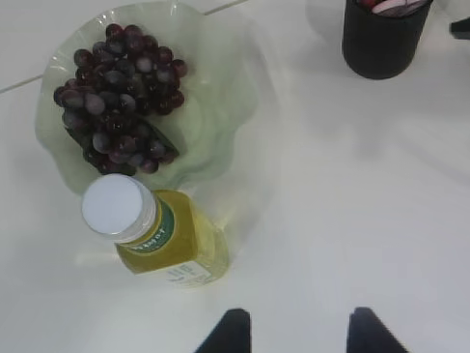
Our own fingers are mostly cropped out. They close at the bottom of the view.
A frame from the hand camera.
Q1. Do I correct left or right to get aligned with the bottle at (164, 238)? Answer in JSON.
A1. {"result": "left"}

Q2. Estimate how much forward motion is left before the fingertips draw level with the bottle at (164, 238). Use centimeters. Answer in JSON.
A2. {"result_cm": 20.1}

